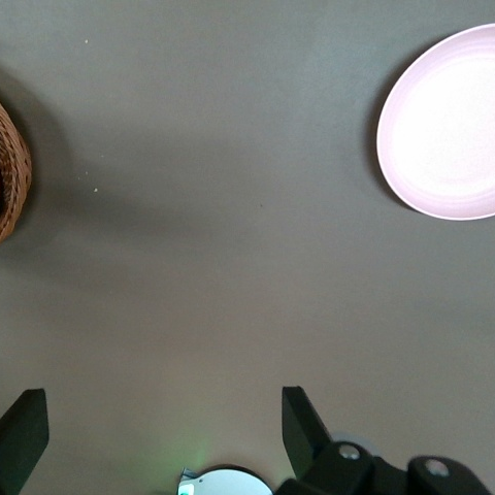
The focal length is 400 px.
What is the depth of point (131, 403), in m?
0.646
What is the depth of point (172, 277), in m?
0.558
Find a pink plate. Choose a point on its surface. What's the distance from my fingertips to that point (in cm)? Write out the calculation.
Where the fingertips would meet: at (164, 394), depth: about 16.4 cm
Pink plate: at (449, 123), depth: about 43.4 cm
Ahead = object depth - fingertip depth = 43.4 - 16.4 = 27.0 cm
Right of the fingertips: about 29.4 cm
Down from the fingertips: about -19.8 cm
Total distance = sqrt(ahead^2 + right^2 + down^2) = sqrt(27.0^2 + 29.4^2 + (-19.8)^2) = 44.6 cm
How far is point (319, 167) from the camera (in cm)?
47.8
